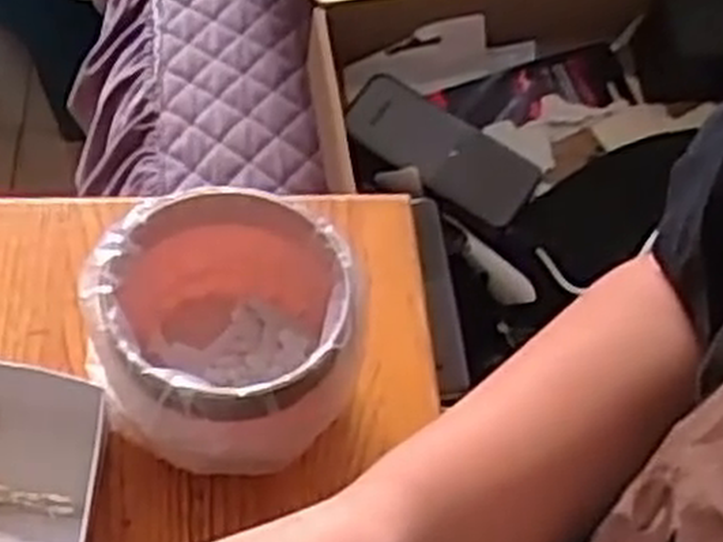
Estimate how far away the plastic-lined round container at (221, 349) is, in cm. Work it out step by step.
Edges: (221, 188), (221, 474)
Physical size ≈ 13.9 cm
Size in the image = 474 − 188 = 286 px
Focal length ≈ 1050 px
Distance from the camera = focal length × physical size / size in the image = 1050 × 13.9 / 286 = 51.0 cm
